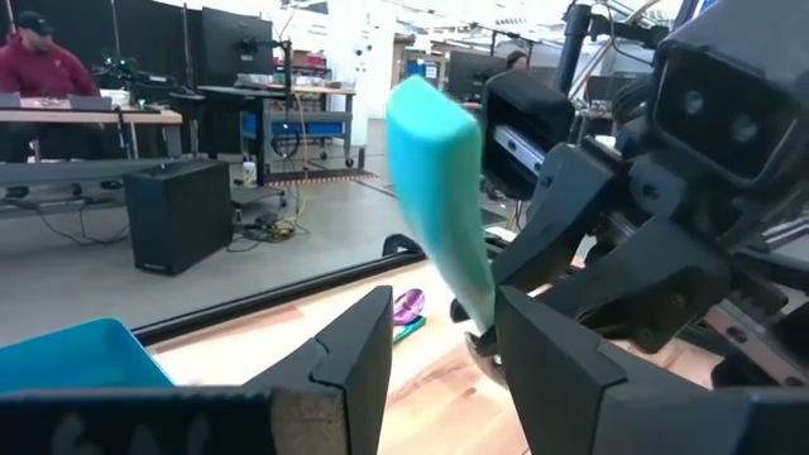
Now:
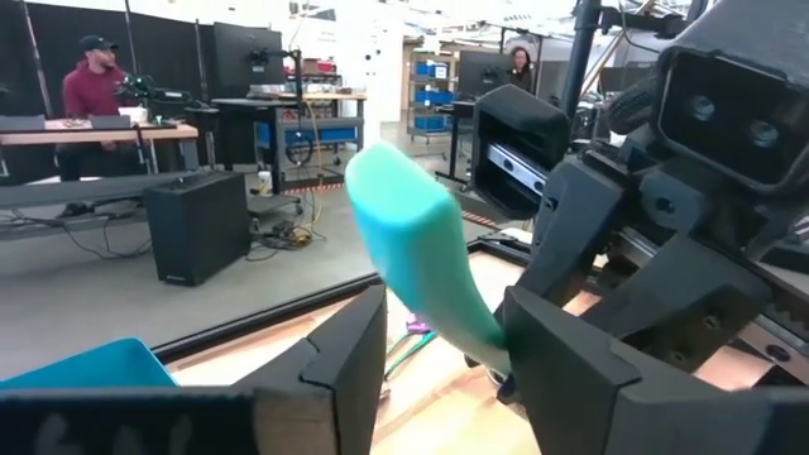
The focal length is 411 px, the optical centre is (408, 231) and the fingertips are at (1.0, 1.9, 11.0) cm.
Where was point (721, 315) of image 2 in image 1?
[687, 294]
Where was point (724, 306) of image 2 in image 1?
[691, 286]
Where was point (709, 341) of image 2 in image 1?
[675, 319]
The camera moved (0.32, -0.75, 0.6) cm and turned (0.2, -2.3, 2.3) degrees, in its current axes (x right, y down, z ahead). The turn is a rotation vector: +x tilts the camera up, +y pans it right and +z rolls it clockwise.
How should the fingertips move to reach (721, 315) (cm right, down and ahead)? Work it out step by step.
Same point in image 1: (687, 294)
Lens distortion: small
With the camera's turn undone = (687, 294) rotated by (-0.2, 2.3, -2.3) degrees = (714, 285)
Disparity in y = 285 − 315 = -30 px
Pixels from centre = 285 − 231 = 54 px
Depth = (focal length × move down − pixels from centre × move ahead) / disparity = (411 × (-0.75) − 54 × 0.6) / (-30) = (-308.25 − 32.4) / (-30) = -340.65 / (-30) = 11.4 cm
Right of the camera = (x − centre x) × depth / focal length = (721 − 408) × 11.4 / 411 = 8.7 cm
Down from the camera = (y − centre y) × depth / focal length = (315 − 231) × 11.4 / 411 = 2.3 cm
Offset = (right, down, depth) − fingertips = (8.7, 2.3, 11.4) − (1.0, 1.9, 11.0) = (7.7, 0.4, 0.4) cm
Between the fingers? no
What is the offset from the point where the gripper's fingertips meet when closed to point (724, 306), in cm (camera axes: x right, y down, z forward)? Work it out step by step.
Same point in image 1: (691, 286)
Lens distortion: small
With the camera's turn undone = (691, 286) rotated by (-0.2, 2.3, -2.3) degrees = (718, 277)
Disparity in y = 277 − 306 = -29 px
Pixels from centre = 277 − 231 = 46 px
Depth = (focal length × move down − pixels from centre × move ahead) / disparity = (411 × (-0.75) − 46 × 0.6) / (-29) = (-308.25 − 27.6) / (-29) = -335.85 / (-29) = 11.6 cm
Right of the camera ≈ 9.1 cm
Down from the camera ≈ 2.1 cm
Offset = (right, down, depth) − fingertips = (9.1, 2.1, 11.6) − (1.0, 1.9, 11.0) = (8.1, 0.2, 0.6) cm
Between the fingers? no
